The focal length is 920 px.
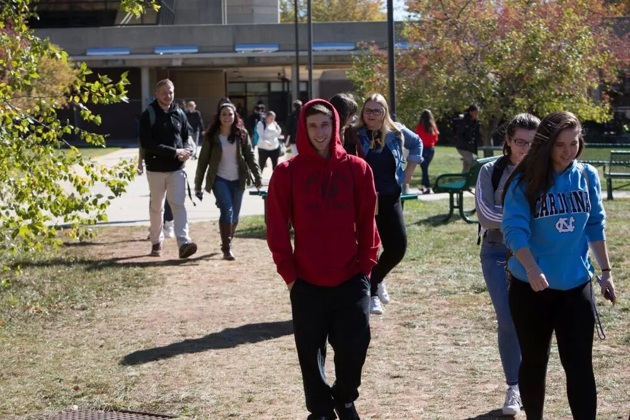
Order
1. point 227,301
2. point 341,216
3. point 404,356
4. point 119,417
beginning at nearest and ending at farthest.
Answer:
point 341,216 < point 119,417 < point 404,356 < point 227,301

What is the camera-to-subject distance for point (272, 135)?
17.8 meters

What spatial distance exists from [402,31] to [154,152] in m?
14.8

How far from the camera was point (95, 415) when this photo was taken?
5.34m

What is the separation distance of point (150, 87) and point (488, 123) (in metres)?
36.4

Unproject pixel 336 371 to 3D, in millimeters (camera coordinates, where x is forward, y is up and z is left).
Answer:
(4625, -809, -106)

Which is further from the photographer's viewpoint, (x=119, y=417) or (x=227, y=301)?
(x=227, y=301)

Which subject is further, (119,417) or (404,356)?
(404,356)

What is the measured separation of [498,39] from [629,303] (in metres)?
13.4

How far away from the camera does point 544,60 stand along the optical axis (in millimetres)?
19406

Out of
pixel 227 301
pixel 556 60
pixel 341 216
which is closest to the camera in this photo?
pixel 341 216

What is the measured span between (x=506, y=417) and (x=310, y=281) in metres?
1.44

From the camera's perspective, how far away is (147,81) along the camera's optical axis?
52219 millimetres

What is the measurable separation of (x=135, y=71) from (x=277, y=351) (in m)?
51.5

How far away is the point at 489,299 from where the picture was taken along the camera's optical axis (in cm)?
821

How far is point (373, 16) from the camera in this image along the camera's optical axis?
235ft

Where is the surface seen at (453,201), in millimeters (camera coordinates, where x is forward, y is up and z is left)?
(13875, 123, -2080)

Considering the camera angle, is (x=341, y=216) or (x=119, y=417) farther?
(x=119, y=417)

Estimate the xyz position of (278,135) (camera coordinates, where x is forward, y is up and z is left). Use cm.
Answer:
(1814, 147, 71)

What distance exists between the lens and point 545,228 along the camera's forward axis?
13.6 ft

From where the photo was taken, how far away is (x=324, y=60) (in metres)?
49.9

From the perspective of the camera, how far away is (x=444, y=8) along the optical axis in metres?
22.1

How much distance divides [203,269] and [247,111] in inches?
2087
